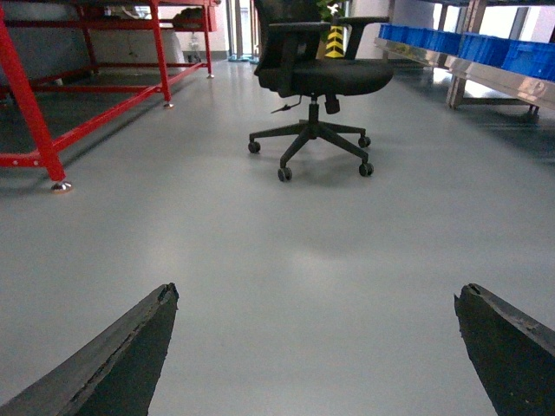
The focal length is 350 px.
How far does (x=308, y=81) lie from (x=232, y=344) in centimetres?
102.3

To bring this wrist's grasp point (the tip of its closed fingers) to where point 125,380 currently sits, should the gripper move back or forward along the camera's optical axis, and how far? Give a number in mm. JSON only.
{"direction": "back", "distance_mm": 24}

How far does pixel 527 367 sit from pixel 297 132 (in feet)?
5.63

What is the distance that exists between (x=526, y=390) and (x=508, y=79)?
84.51 inches

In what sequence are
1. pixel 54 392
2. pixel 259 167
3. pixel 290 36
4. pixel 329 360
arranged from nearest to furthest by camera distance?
1. pixel 54 392
2. pixel 329 360
3. pixel 290 36
4. pixel 259 167

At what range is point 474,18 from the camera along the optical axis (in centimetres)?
232.3

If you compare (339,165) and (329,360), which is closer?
(329,360)

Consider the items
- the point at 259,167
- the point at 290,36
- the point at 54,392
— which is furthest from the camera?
the point at 259,167

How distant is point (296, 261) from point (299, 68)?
0.85 metres

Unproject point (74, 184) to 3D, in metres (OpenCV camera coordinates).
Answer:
(-0.905, -0.132, 1.488)

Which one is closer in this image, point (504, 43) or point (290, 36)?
point (290, 36)

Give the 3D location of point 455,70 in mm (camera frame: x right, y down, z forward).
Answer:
(1131, -951, 2268)

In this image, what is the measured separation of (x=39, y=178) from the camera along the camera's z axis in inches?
60.24

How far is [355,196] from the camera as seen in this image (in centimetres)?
141.0

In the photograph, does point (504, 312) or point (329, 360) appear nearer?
point (504, 312)

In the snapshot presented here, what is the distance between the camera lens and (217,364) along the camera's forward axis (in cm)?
74.3

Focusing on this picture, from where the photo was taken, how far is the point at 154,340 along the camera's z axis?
0.09 metres

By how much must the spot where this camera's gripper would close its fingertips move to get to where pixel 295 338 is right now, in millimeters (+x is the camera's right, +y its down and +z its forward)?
(18, 264, 701)

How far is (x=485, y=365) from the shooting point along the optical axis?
0.09 metres

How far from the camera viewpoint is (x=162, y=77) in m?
2.55

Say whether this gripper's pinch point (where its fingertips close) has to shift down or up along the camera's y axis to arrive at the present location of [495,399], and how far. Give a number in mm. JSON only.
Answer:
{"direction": "down", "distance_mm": 23}

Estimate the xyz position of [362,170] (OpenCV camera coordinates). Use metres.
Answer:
(0.359, -0.203, 1.578)

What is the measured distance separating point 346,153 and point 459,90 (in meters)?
1.35

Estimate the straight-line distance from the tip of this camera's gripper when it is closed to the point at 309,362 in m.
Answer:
0.71

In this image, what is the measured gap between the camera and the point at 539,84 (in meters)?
1.56

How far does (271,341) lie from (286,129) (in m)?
1.19

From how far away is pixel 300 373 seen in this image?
0.73 meters
